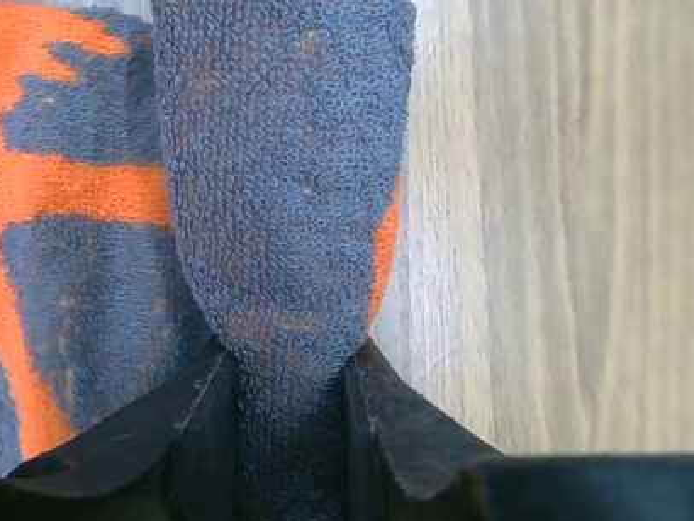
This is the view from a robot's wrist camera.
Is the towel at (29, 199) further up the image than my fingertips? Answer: Yes
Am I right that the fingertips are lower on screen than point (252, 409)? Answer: No
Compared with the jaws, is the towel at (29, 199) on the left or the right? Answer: Left
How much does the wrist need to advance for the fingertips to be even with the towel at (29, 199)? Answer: 13 mm
